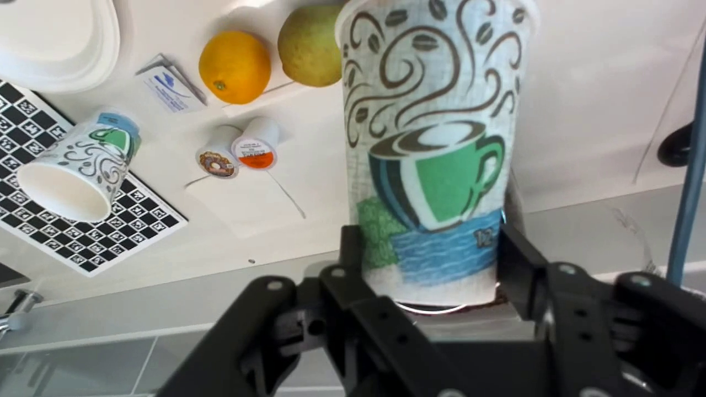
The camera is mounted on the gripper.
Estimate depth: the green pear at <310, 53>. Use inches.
~13.4 in.

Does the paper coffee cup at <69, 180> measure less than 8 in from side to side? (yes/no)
Yes.

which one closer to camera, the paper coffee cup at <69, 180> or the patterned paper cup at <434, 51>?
The patterned paper cup.

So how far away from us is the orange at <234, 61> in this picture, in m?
~0.364 m.

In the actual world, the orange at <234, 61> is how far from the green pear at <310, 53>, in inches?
~3.0 in.

